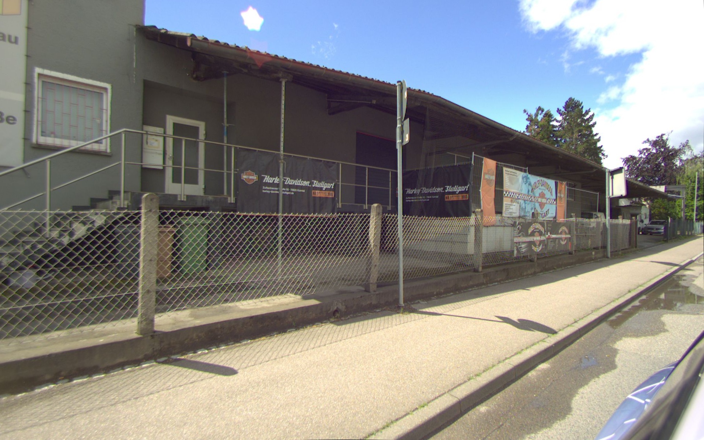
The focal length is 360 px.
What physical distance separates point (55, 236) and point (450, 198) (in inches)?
332

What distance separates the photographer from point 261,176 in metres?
8.09

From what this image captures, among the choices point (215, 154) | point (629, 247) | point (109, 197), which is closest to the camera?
point (109, 197)

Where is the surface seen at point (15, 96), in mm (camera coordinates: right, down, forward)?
(-6050, -2100, 6634)

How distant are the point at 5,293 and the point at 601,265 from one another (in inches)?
542

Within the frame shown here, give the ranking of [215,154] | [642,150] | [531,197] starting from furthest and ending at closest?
[642,150], [531,197], [215,154]

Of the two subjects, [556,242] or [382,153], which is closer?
[556,242]

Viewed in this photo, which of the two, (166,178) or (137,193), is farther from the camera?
(166,178)

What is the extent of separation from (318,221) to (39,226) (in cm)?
656

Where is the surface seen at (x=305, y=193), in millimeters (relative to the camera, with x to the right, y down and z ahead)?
(-1008, -532, 8891)

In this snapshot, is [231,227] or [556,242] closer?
[231,227]

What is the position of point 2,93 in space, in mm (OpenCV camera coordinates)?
(-6175, -2104, 6517)

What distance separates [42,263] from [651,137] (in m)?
87.1

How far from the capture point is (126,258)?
630 cm

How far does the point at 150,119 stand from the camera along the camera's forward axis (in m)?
8.57

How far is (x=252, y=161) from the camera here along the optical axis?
7971 mm

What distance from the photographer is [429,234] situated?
33.8 feet

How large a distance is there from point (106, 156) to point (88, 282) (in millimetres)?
2898

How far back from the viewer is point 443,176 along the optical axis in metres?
9.88

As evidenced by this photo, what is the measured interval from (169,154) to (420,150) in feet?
30.0

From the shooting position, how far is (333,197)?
1163cm

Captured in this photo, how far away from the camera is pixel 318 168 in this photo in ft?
30.1

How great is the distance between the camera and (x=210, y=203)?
7.40m
